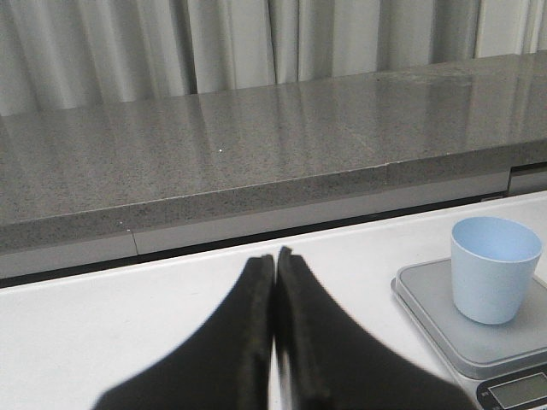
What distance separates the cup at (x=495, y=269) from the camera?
roughly 366 mm
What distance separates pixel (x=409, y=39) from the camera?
roughly 1221 mm
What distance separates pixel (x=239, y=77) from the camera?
roughly 1149 mm
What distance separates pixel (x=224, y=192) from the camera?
roughly 582 mm
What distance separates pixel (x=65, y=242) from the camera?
roughly 572 mm
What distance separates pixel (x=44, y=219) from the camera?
roughly 551 mm
